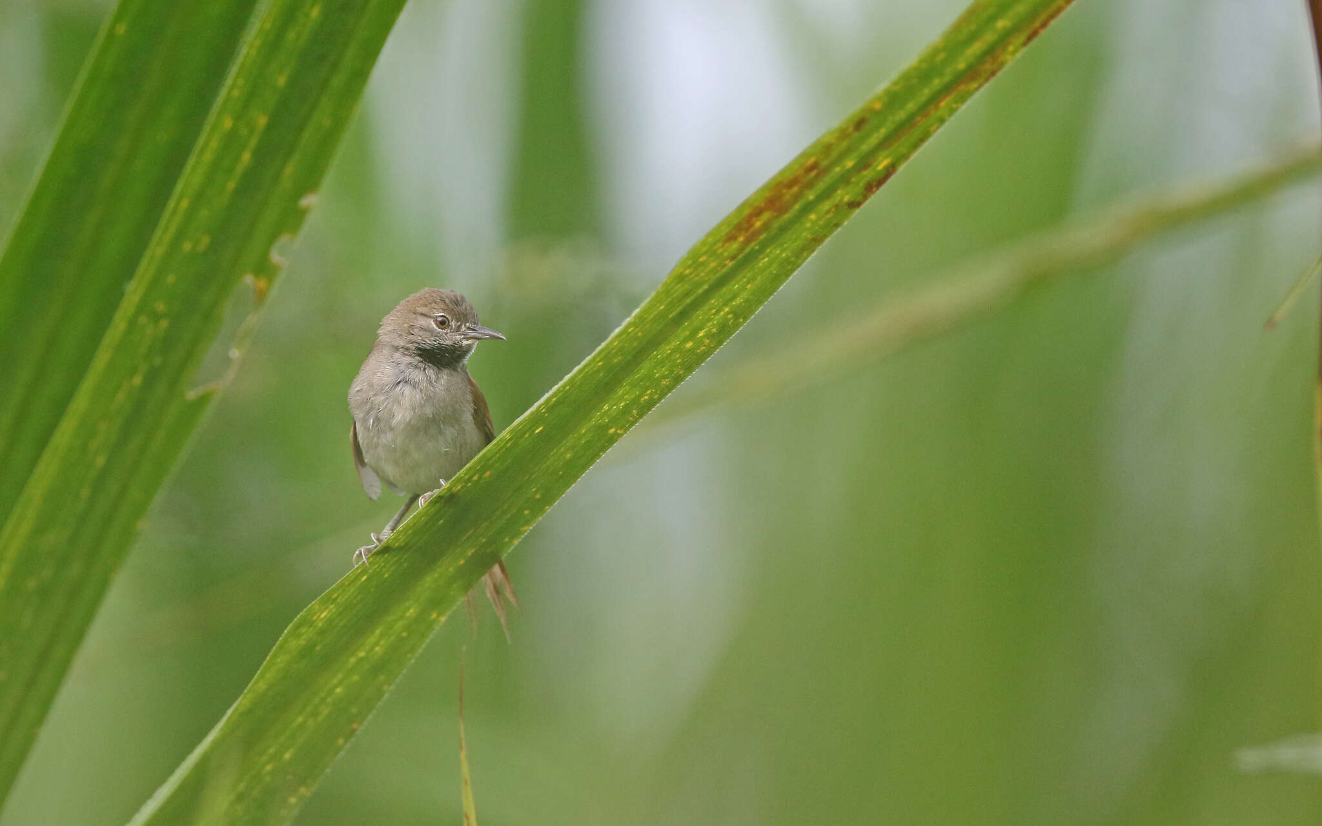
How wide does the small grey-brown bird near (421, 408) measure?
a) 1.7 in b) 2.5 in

a

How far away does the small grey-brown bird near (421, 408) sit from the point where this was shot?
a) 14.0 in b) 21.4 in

b

